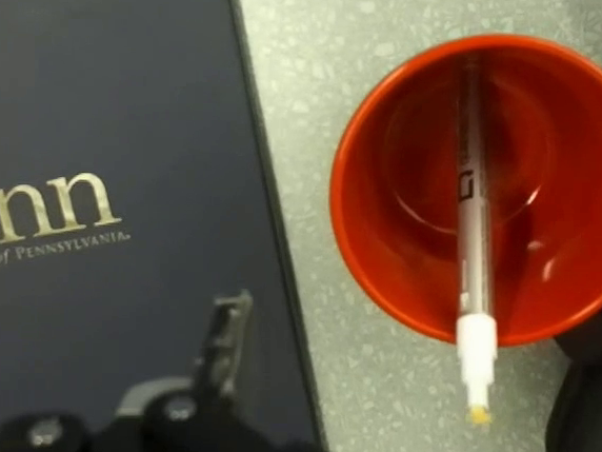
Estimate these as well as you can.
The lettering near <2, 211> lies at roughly 30.6 centimeters from the camera.
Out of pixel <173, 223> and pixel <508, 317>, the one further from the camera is pixel <173, 223>.
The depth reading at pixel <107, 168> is 30.1 centimeters.
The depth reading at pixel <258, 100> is 29.7 centimeters.
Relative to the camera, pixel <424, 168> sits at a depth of 28.6 centimeters.
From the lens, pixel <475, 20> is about 28.2 centimeters away.
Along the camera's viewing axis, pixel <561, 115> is 26.0 centimeters out.
